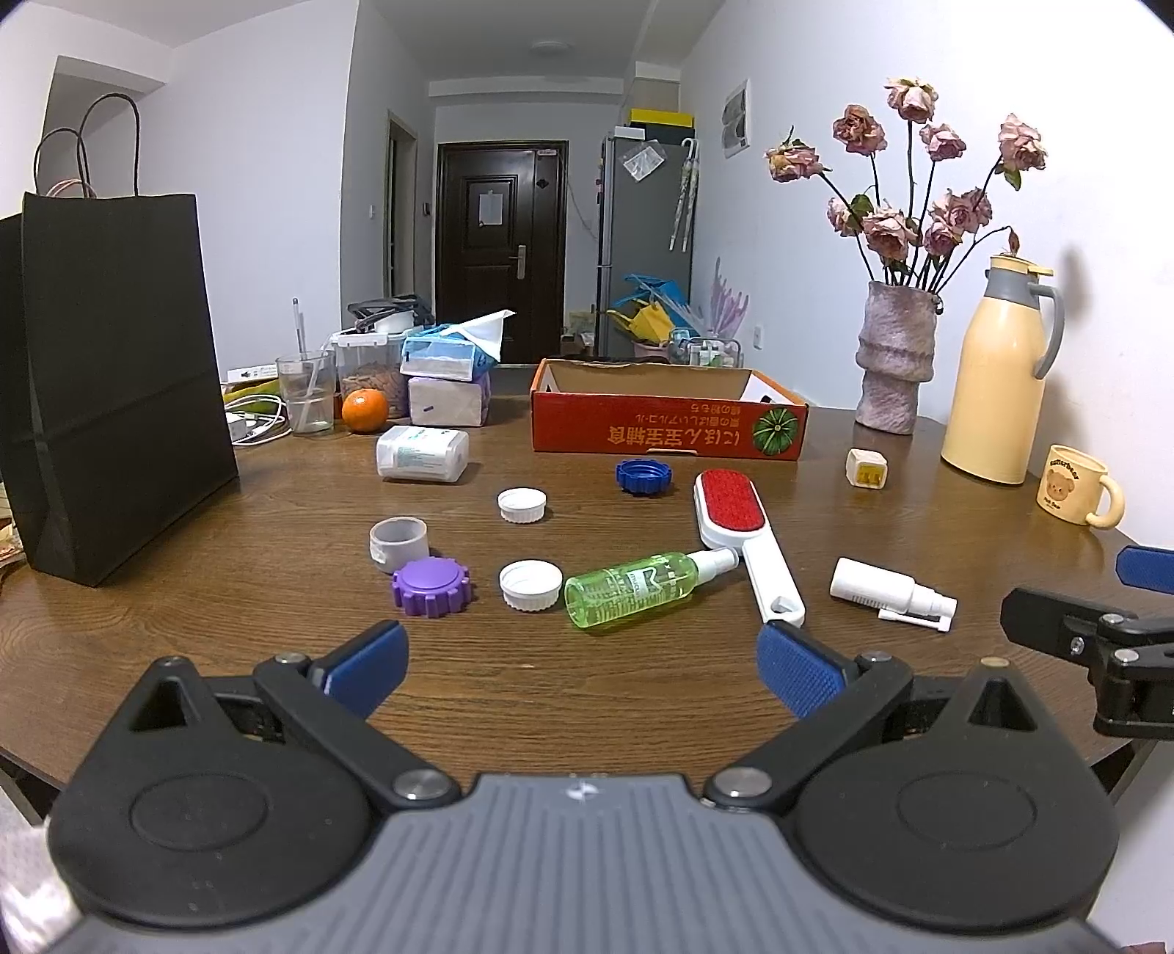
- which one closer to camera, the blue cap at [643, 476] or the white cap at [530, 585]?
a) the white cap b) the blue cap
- a
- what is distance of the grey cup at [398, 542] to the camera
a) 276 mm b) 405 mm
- b
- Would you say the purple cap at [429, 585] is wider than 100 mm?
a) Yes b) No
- b
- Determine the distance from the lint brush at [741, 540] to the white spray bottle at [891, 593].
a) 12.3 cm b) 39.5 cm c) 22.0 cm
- a
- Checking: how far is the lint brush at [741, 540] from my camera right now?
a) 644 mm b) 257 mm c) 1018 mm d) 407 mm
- d
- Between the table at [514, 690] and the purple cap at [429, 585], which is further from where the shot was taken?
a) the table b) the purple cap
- b
